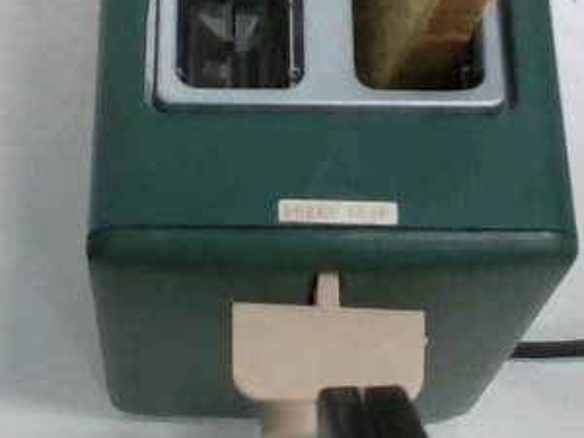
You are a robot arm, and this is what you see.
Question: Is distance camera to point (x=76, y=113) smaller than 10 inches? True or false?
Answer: False

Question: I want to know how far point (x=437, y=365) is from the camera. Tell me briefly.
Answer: Close to 14.6 inches.

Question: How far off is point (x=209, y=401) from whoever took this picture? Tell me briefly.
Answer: About 16.1 inches from the camera.

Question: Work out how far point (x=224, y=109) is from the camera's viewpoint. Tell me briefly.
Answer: It's roughly 12.2 inches from the lens.

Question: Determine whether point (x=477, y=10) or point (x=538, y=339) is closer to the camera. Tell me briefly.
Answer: Pretty sure it's point (x=477, y=10).

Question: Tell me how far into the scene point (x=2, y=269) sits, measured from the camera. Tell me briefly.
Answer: Roughly 17.9 inches.

